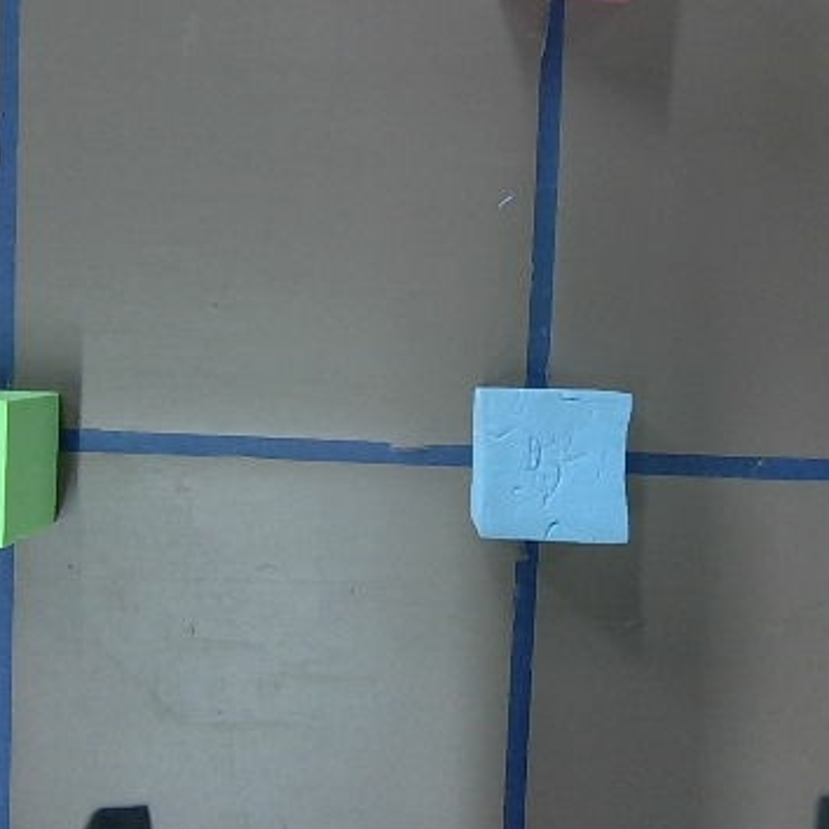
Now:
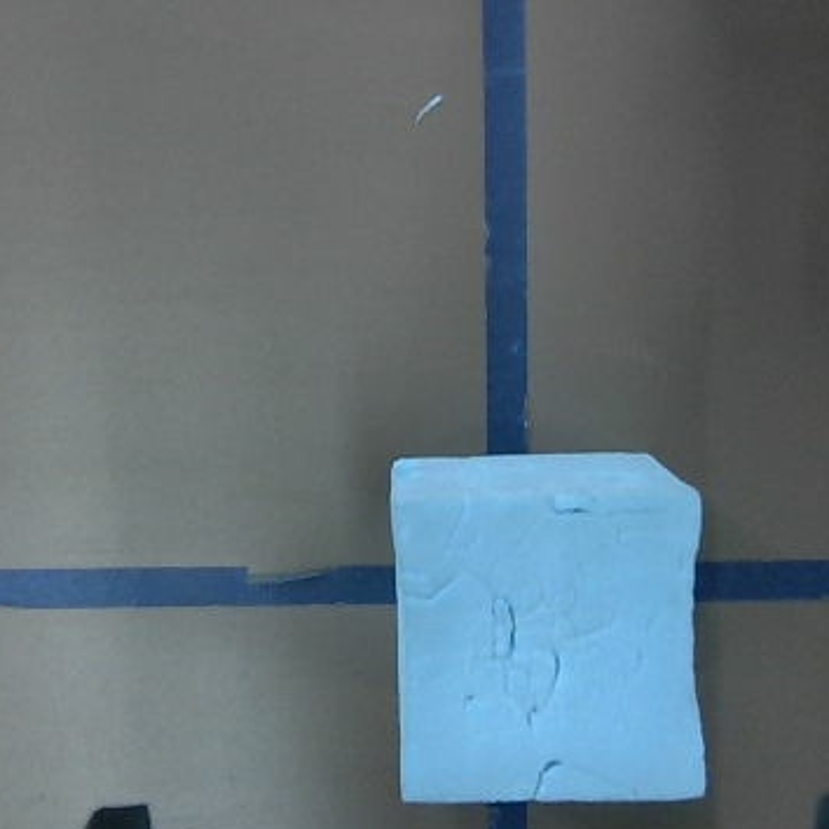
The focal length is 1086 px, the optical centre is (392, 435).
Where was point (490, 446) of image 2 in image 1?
[527, 383]
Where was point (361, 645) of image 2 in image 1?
[448, 485]
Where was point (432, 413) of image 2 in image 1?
[496, 363]
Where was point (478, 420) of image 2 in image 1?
[522, 369]
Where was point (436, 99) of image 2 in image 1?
[509, 197]
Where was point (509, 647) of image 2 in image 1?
[536, 464]
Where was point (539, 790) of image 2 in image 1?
[547, 535]
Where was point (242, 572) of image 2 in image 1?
[387, 445]
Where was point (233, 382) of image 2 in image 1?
[390, 341]
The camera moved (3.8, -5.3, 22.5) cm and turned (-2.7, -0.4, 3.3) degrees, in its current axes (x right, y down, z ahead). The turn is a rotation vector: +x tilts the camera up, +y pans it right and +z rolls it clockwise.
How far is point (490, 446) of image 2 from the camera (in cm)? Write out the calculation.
Match in image 1: (527, 383)
Lens distortion: small
With the camera's turn undone = (527, 383) rotated by (2.7, 0.4, -3.3) degrees = (530, 324)
Shift in y = 324 - 446 = -122 px
Pixels from centre = 324 - 435 = -111 px
Depth = (focal length * move down - pixels from centre * move ahead) / shift = (1086 * (-5.3) - (-111) * 22.5) / (-122) = (-5755.8 - (-2497.5)) / (-122) = -3258.3 / (-122) = 26.7 cm
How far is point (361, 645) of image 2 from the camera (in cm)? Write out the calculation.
Match in image 1: (448, 485)
Lens distortion: small
With the camera's turn undone = (448, 485) rotated by (2.7, 0.4, -3.3) degrees = (457, 430)
Shift in y = 430 - 645 = -215 px
Pixels from centre = 430 - 435 = -5 px
Depth = (focal length * move down - pixels from centre * move ahead) / shift = (1086 * (-5.3) - (-5) * 22.5) / (-215) = (-5755.8 - (-112.5)) / (-215) = -5643.3 / (-215) = 26.2 cm
